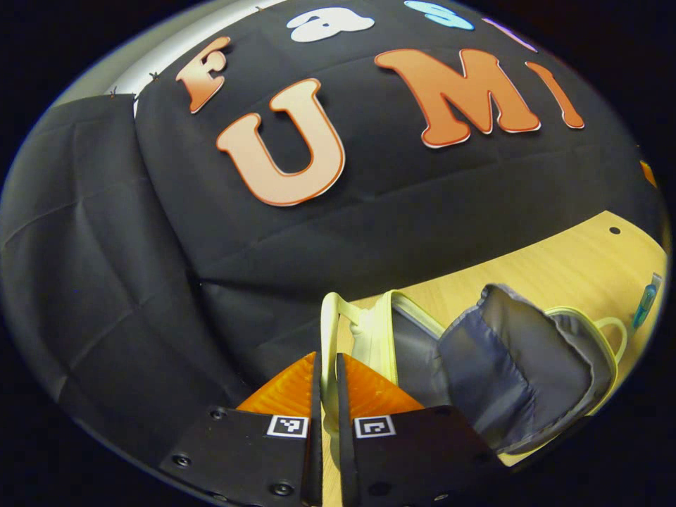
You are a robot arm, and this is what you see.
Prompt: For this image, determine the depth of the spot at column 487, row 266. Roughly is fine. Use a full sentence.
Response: The camera is separated from the spot at column 487, row 266 by 24in.

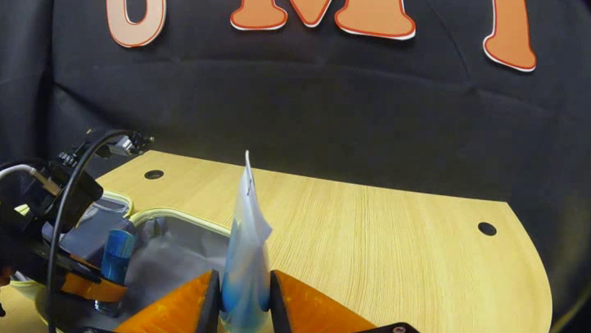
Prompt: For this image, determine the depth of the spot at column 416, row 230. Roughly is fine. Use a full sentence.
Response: The camera is separated from the spot at column 416, row 230 by 19in.

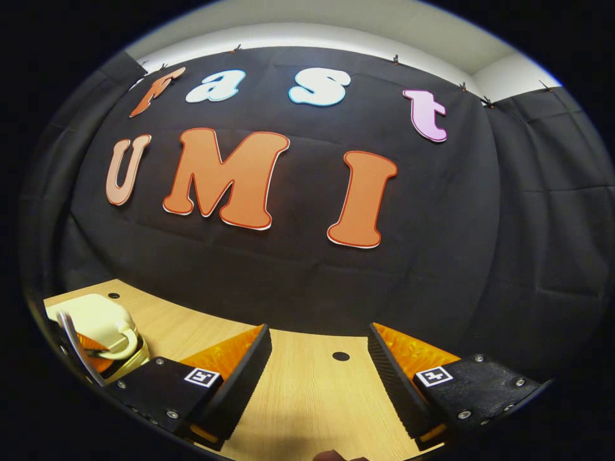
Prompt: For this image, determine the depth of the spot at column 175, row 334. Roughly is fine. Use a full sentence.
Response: The camera is separated from the spot at column 175, row 334 by 17in.

